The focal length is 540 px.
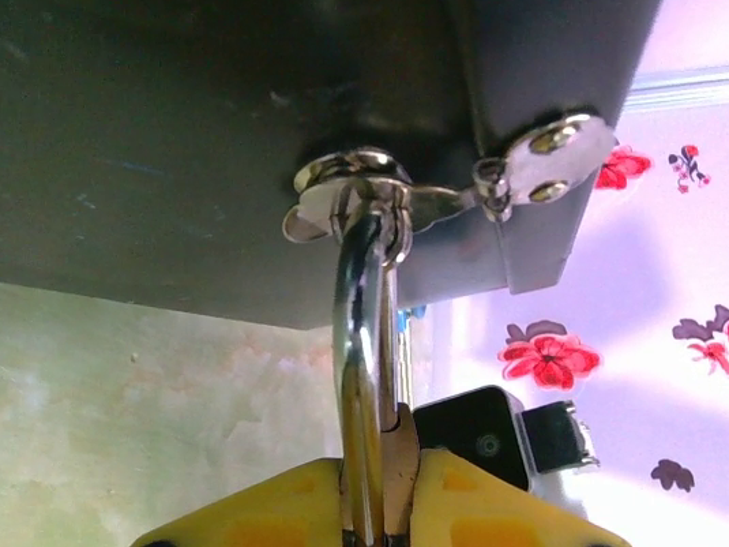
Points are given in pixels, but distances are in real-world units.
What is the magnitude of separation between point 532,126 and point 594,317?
65.7cm

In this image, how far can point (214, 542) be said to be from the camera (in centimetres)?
6.5

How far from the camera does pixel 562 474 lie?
7.39 inches

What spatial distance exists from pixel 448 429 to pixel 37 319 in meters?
0.138

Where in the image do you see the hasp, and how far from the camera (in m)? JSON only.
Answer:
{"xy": [357, 193], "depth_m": 0.068}

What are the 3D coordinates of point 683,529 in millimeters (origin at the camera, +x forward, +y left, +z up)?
(559, -343, -275)

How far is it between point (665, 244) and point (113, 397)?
69.0 centimetres

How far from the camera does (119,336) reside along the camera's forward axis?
14.5 cm

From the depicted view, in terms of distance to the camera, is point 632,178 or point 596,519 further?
point 632,178

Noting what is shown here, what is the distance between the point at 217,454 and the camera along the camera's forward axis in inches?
7.37

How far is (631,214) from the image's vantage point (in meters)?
0.688

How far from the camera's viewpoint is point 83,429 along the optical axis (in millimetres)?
131

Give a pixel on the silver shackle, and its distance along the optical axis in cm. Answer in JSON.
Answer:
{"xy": [368, 370], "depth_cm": 6.6}

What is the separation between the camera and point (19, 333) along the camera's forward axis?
0.116 meters

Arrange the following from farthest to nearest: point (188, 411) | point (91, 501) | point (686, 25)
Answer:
1. point (686, 25)
2. point (188, 411)
3. point (91, 501)

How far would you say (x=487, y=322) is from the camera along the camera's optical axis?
692 mm

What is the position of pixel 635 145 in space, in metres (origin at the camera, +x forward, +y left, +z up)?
(0.716, -0.365, 0.172)

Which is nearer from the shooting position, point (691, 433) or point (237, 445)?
point (237, 445)

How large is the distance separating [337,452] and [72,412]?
0.194m
